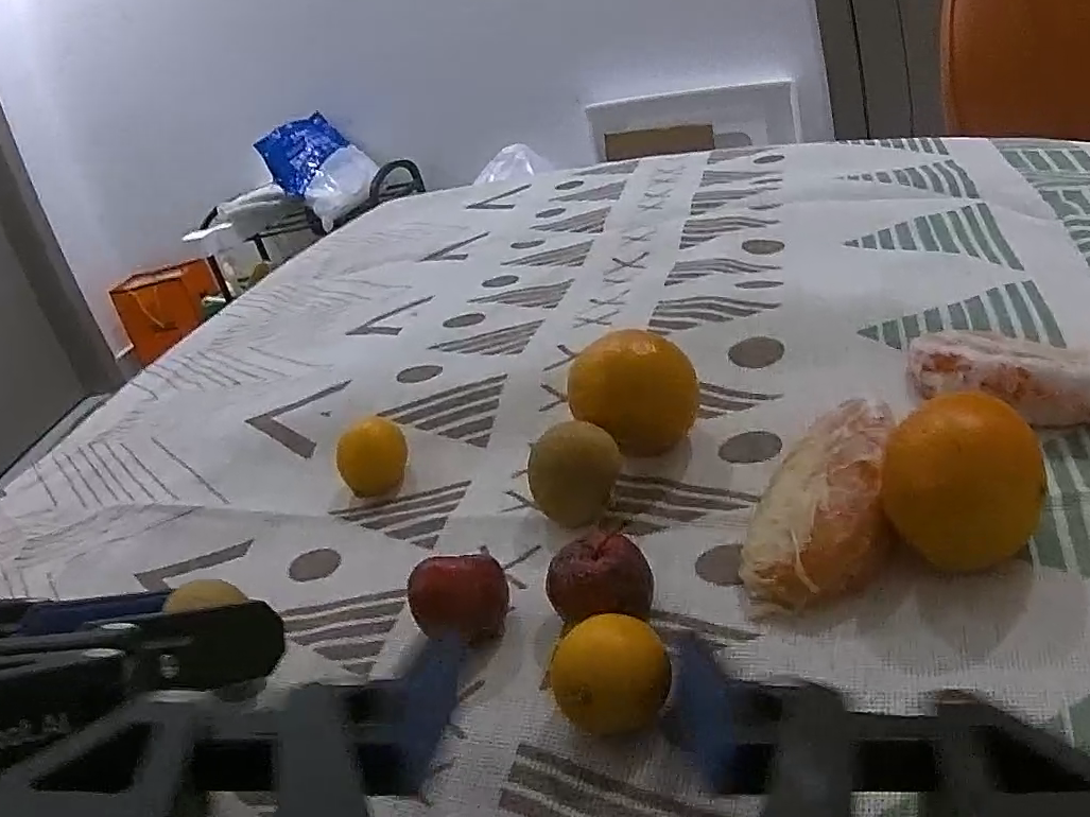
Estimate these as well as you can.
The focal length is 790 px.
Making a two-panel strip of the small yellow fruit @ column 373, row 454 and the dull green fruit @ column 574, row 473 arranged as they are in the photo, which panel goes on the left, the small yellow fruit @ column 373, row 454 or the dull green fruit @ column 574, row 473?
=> the small yellow fruit
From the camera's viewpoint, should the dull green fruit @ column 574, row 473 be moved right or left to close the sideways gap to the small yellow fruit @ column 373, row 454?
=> left
